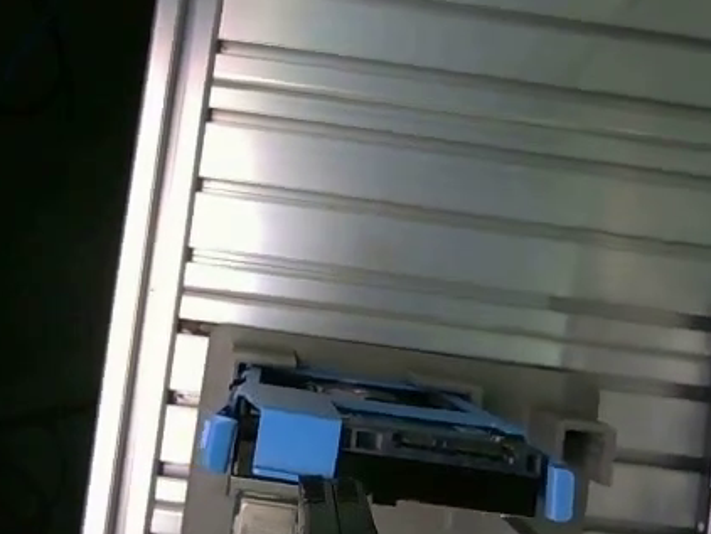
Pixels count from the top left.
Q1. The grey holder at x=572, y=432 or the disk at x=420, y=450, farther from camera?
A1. the grey holder

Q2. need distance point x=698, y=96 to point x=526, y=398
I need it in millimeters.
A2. 202 mm

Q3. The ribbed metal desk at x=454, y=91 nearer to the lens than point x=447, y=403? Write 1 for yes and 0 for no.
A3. 0

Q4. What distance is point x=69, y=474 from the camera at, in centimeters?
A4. 115.5 cm

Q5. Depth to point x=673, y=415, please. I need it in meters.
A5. 0.397 m

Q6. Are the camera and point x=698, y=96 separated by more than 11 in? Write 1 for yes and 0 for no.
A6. 1

